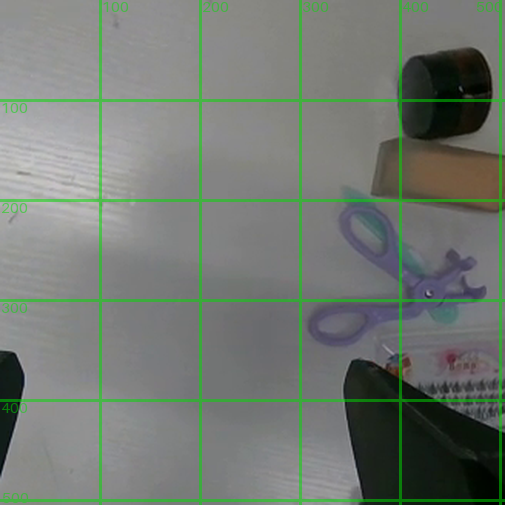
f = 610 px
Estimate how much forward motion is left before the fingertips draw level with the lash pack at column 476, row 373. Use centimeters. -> 12.4 cm ahead.
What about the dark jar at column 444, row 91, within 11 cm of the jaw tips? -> no
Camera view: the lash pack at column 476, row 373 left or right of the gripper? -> For the lash pack at column 476, row 373, it's right.
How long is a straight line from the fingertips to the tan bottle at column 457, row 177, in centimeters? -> I estimate 24.2 cm.
